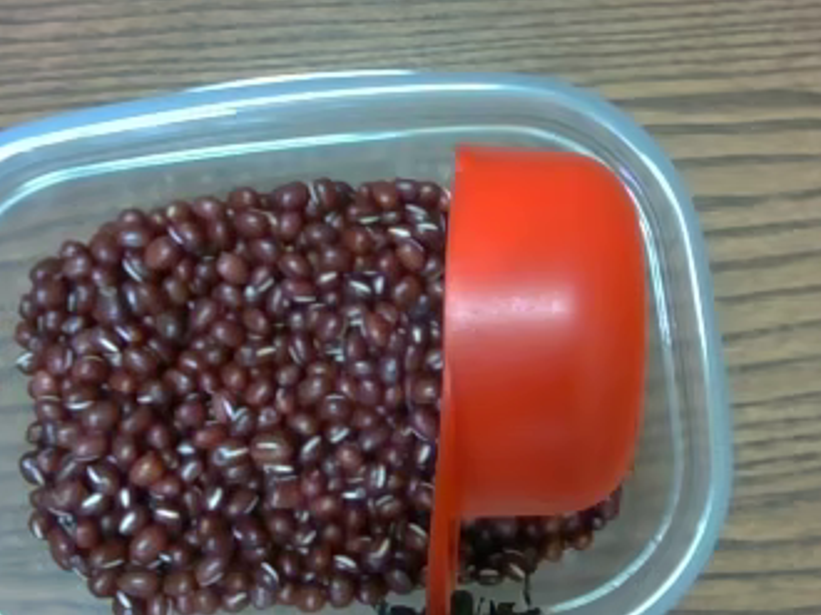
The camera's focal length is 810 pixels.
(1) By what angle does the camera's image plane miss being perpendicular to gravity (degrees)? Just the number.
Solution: 8
